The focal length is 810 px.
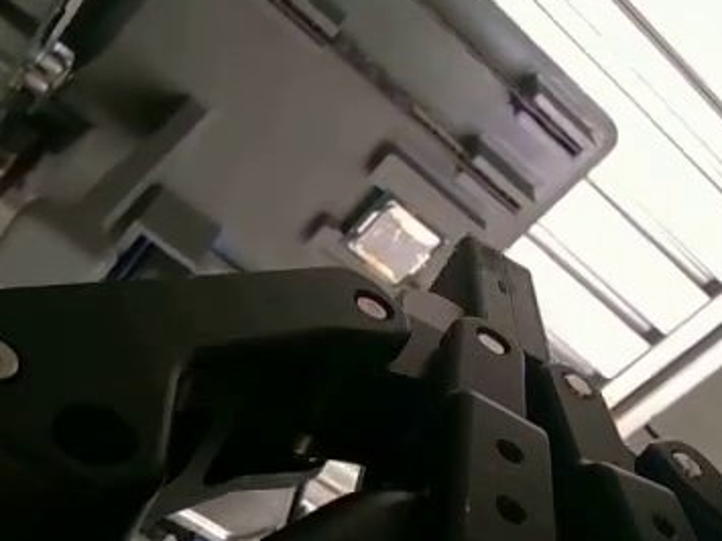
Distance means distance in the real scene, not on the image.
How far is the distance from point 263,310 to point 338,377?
1.4 cm

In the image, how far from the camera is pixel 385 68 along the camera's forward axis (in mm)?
343

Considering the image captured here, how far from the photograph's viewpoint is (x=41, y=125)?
357 millimetres

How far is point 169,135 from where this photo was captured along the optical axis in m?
0.330

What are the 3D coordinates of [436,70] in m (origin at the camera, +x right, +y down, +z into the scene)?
(0.032, -0.084, 0.341)

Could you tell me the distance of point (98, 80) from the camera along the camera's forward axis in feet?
1.191

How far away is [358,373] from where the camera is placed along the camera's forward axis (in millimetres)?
108

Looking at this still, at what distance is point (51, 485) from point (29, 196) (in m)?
0.363

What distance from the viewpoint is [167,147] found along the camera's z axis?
0.322 metres

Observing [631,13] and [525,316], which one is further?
[631,13]

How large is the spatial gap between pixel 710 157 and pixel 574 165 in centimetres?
6.4

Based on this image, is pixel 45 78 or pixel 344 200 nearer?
pixel 45 78

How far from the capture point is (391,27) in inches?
13.19

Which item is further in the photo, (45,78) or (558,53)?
(558,53)

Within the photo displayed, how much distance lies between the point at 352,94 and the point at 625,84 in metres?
0.118

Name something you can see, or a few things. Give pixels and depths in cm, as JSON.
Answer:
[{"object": "plate", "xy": [316, 70], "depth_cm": 34.8}]

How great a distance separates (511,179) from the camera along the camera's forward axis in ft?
1.159

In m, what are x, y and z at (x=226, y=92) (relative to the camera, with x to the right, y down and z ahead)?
(-0.056, -0.076, 0.358)
